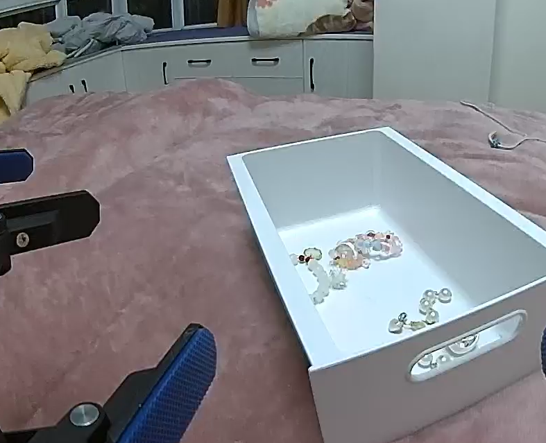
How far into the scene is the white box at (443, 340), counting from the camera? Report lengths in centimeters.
About 20.7 cm.

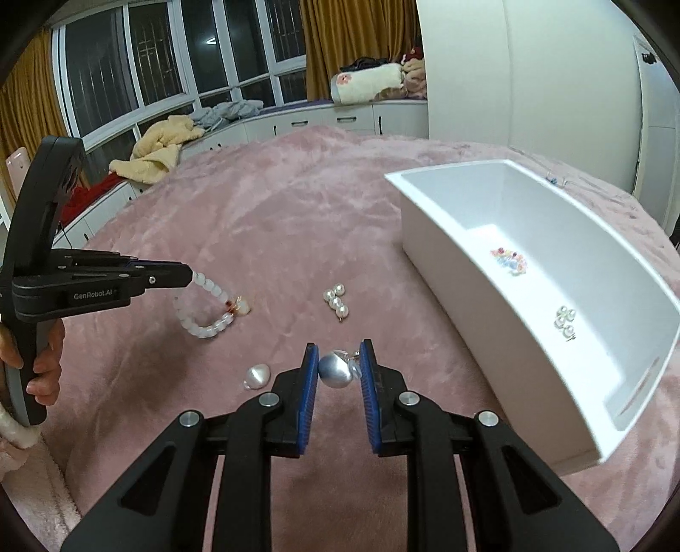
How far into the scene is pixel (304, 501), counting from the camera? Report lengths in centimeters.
About 13.3 cm.

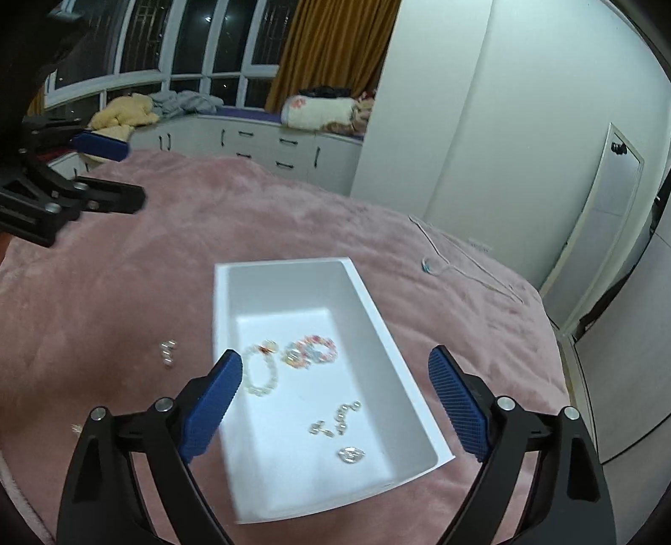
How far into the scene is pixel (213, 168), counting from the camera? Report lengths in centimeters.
About 63.1 cm.

